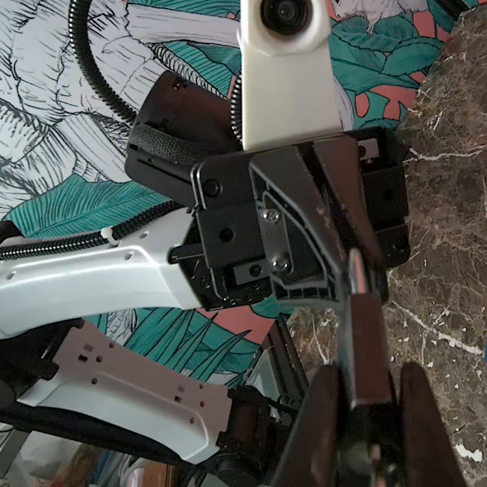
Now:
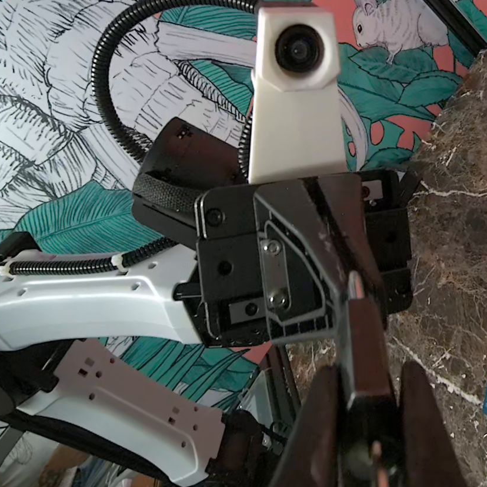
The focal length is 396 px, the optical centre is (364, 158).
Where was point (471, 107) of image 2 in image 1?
[455, 70]
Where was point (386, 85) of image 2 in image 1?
[368, 55]
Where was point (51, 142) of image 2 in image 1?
[26, 138]
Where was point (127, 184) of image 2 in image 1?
[112, 174]
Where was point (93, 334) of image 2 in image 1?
[90, 312]
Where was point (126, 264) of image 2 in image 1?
[116, 236]
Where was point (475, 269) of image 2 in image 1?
[469, 227]
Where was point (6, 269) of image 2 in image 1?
out of view
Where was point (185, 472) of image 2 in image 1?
[196, 448]
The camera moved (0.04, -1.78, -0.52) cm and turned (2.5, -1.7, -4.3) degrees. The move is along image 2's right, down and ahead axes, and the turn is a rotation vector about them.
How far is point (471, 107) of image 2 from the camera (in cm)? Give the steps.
In image 1: (455, 70)
Lens distortion: small, but non-square pixels can throw off triangulation
Estimated depth ~ 74.6 cm
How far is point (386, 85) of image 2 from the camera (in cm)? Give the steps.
In image 1: (368, 55)
Lens distortion: small, but non-square pixels can throw off triangulation
Estimated depth ~ 83.8 cm
